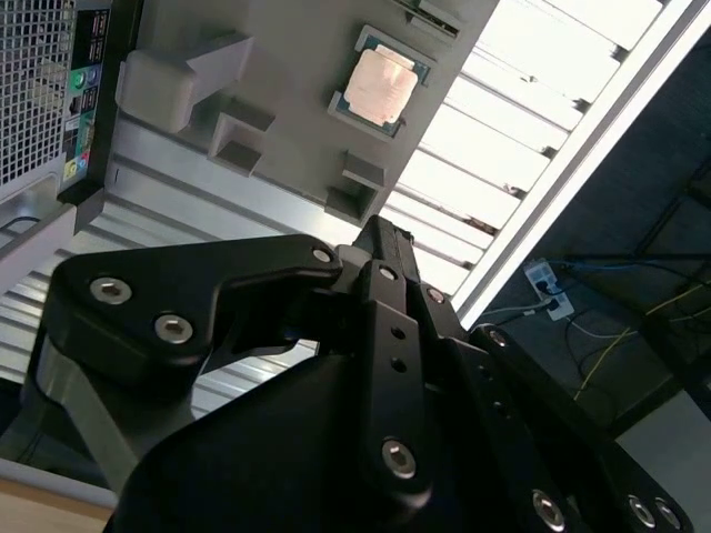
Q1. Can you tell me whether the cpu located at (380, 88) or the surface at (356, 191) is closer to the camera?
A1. The cpu located at (380, 88).

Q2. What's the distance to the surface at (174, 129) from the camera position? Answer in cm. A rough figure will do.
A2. Approx. 21 cm.

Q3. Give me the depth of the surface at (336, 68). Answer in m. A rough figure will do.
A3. Approx. 0.32 m.

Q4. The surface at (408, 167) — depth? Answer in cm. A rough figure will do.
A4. Approx. 36 cm.

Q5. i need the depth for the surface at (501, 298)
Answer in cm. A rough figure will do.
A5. Approx. 141 cm.

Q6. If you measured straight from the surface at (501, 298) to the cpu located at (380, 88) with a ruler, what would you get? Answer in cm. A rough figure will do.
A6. Approx. 122 cm.

